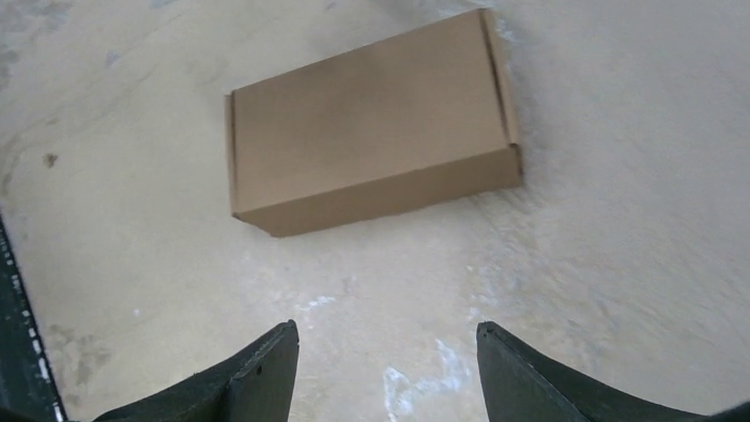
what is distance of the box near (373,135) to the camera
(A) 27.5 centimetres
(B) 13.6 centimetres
(A)
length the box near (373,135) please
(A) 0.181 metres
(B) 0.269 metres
(A)
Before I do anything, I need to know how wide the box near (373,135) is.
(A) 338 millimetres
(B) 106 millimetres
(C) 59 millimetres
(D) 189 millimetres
(B)
